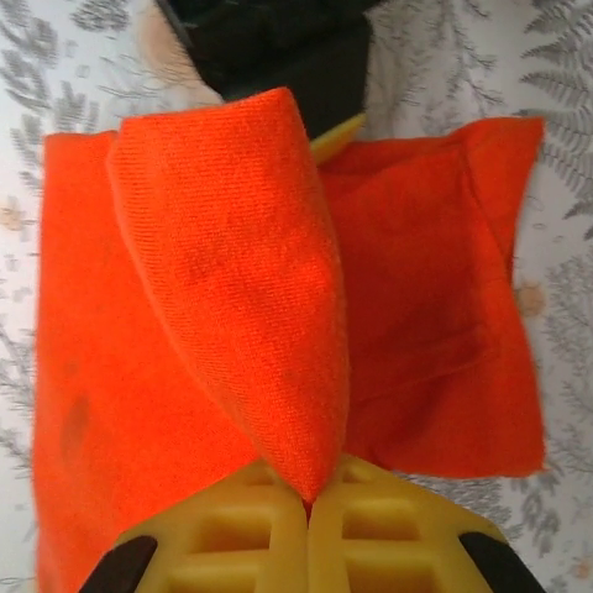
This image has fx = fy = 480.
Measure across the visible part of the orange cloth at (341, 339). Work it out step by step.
Physical size ≈ 24.5 cm
Edges: (37, 342), (524, 338)
Size in the image = √((524 - 37)² + (342 - 338)²) = 487 px
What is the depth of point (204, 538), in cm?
6.8
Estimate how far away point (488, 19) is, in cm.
25.1
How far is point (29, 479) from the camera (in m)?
0.227
